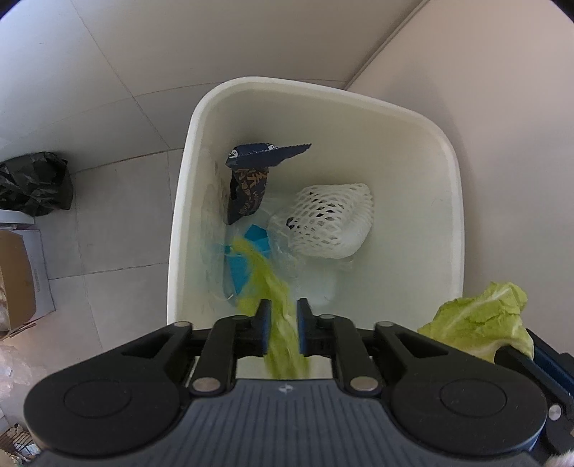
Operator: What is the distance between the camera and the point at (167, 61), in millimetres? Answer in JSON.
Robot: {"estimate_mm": 251}
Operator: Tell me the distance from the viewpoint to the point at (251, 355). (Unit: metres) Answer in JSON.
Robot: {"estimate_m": 0.094}
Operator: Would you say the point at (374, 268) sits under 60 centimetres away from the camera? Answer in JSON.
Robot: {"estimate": true}
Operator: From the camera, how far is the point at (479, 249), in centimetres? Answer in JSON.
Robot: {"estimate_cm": 19.9}
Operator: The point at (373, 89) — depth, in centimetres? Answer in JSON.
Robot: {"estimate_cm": 31.2}
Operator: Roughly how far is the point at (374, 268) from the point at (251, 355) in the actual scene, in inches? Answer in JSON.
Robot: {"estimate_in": 9.6}
